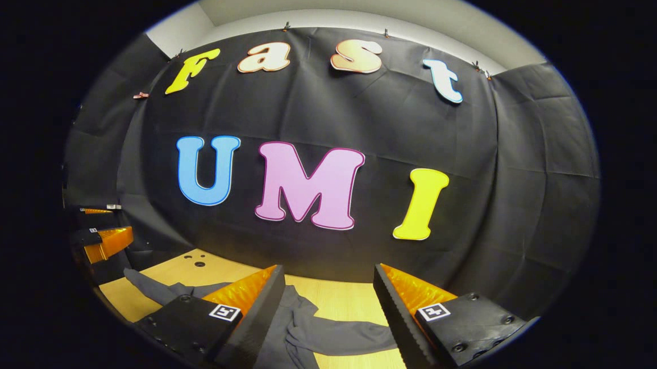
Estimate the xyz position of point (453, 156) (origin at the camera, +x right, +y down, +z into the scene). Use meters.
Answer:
(0.488, -0.126, 0.578)

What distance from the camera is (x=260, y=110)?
583 mm

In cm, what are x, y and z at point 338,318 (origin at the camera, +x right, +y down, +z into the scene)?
(3.5, 50.2, 44.5)

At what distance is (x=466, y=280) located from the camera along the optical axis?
0.50 meters

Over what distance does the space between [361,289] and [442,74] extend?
115.2 cm

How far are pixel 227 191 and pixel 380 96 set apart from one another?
0.69 meters

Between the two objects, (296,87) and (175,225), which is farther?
(175,225)

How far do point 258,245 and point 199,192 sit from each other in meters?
0.35

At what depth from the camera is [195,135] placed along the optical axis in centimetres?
58.0

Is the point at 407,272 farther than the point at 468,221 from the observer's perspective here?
Yes

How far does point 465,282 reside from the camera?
50.0 centimetres

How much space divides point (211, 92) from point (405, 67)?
0.83m

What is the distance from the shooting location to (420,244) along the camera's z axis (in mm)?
624

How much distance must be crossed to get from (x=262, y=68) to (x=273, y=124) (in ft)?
1.05

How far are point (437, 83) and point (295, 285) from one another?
45.23 inches

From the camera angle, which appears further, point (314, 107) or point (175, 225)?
point (175, 225)

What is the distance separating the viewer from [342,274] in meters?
0.69

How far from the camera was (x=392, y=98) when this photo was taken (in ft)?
1.87

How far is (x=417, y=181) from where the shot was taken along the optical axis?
1.919 feet

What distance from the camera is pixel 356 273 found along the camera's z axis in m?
0.69

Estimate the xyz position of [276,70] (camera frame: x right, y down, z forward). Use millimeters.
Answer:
(-205, -521, 566)
